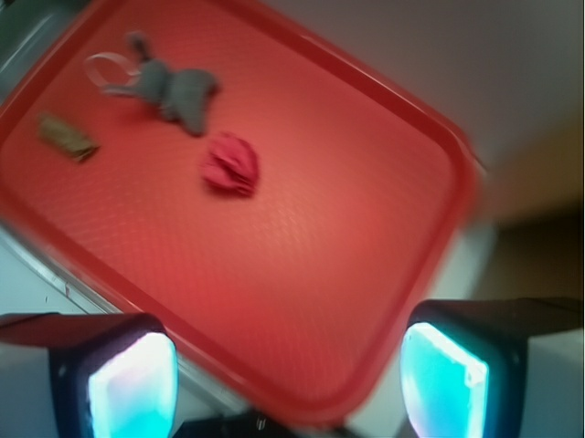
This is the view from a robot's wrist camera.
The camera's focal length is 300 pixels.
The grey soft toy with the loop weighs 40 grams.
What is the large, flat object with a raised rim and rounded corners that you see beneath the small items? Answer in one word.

Tray

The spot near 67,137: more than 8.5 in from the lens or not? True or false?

True

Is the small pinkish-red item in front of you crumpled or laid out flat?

crumpled

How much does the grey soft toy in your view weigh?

40 grams

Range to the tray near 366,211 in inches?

11.4

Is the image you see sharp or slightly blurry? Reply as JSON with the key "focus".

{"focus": "slightly blurry"}

